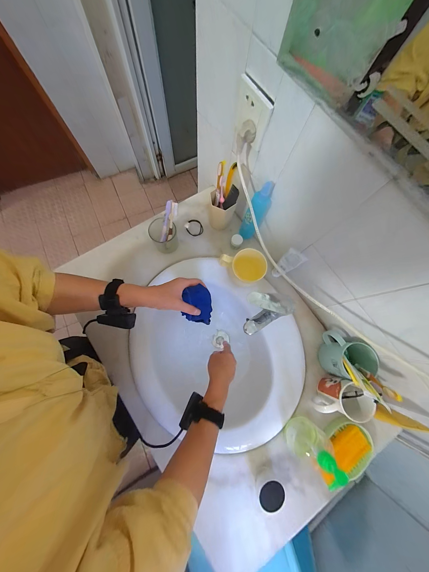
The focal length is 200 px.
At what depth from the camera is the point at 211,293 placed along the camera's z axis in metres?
0.632

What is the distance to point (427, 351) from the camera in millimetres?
353

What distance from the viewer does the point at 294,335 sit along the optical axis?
59.7 centimetres

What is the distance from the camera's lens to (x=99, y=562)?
19.3 cm

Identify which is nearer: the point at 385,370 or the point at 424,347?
the point at 424,347

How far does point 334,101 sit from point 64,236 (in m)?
1.685

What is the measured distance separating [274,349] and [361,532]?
3.628ft

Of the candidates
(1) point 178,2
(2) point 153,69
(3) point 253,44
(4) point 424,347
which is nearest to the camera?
(3) point 253,44

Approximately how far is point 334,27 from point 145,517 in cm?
63.2

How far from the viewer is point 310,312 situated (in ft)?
1.948

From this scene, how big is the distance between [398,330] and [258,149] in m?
0.458

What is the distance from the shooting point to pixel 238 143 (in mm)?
415

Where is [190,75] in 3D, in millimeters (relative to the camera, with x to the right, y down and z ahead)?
(-107, -918, 877)

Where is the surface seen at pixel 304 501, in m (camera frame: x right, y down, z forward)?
(0.216, 0.523, 0.481)

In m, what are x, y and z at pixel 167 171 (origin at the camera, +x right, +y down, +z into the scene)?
(-0.370, -0.884, 1.558)

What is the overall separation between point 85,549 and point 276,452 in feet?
1.433

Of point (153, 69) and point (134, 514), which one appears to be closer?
point (134, 514)

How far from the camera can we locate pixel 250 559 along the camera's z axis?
0.450 meters

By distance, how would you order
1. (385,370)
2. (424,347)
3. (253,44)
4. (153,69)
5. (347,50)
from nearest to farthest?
(347,50)
(253,44)
(424,347)
(385,370)
(153,69)

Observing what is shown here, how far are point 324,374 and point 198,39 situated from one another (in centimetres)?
80.7

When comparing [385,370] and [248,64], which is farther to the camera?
[385,370]

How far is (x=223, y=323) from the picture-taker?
0.661 meters

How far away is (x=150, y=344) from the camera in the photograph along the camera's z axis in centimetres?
62.3
